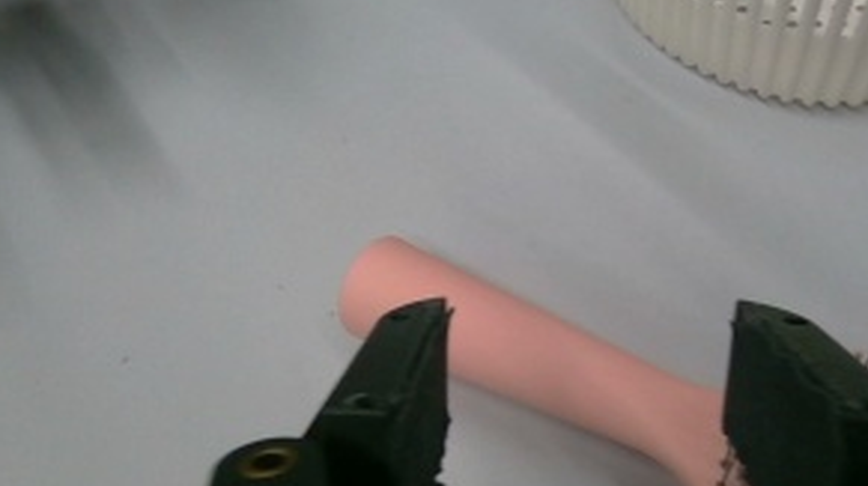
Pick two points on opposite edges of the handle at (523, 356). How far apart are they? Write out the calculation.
Physical size ≈ 10.4 cm
Edge pixels: (349, 269), (719, 455)
Apparent size = √((719 - 349)² + (455 - 269)²) = 414 px
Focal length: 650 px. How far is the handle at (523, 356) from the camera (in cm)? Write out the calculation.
Depth = focal length × physical size / apparent size = 650 × 10.4 / 414 = 16.3 cm
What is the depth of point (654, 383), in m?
0.155
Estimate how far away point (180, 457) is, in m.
0.185
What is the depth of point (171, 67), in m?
0.279
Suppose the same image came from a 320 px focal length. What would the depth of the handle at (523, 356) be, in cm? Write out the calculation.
Depth = focal length × physical size / apparent size = 320 × 10.4 / 414 = 8.0 cm
